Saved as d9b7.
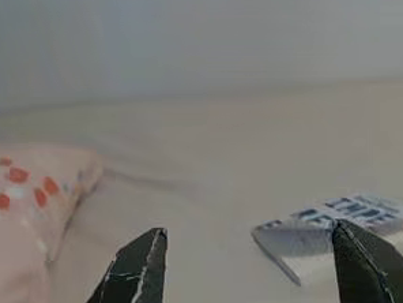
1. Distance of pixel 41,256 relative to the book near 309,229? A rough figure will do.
about 37 cm
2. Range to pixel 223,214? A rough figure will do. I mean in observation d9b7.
about 88 cm
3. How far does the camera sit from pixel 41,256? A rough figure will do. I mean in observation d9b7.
about 69 cm
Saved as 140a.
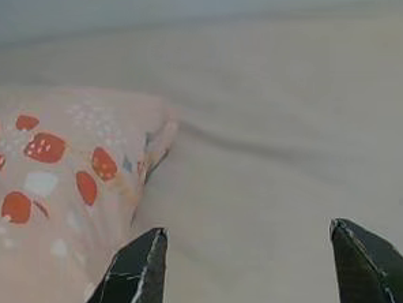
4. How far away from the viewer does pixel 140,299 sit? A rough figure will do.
about 9 cm
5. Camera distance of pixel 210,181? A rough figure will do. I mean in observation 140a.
about 60 cm
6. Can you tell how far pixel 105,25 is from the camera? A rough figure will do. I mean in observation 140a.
about 94 cm
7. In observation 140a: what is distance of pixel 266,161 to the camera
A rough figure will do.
about 61 cm
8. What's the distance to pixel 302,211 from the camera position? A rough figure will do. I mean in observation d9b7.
about 86 cm
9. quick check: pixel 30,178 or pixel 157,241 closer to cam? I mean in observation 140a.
pixel 157,241
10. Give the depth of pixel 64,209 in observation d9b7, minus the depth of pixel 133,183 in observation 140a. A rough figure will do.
33 cm
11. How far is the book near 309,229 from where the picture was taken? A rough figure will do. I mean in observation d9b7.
about 79 cm
